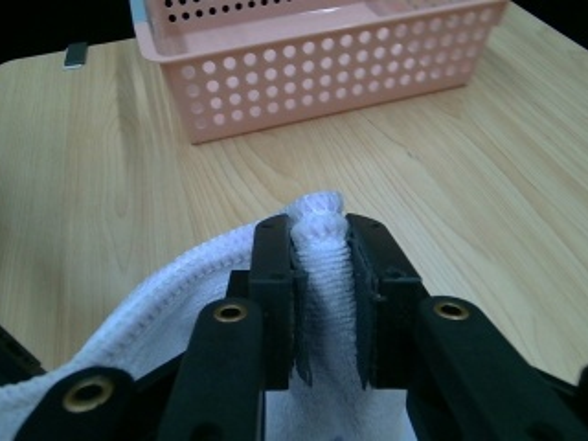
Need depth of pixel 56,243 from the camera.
27.4 cm

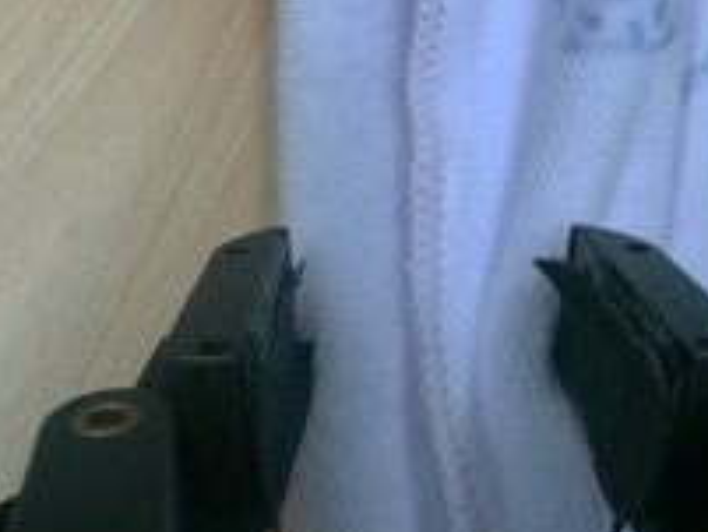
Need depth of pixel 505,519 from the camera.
9.2 cm

